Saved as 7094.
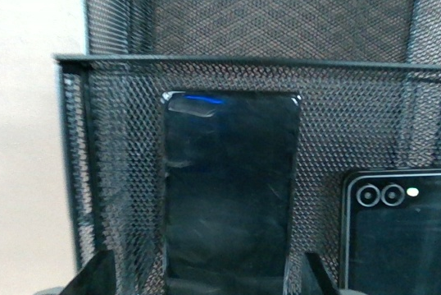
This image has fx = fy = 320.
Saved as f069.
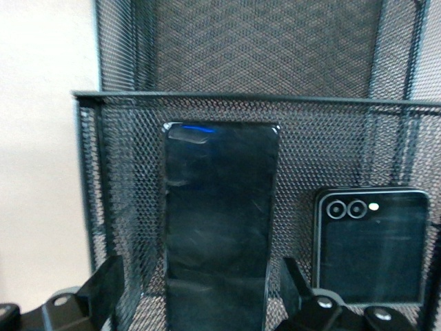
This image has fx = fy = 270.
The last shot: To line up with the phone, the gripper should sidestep right.
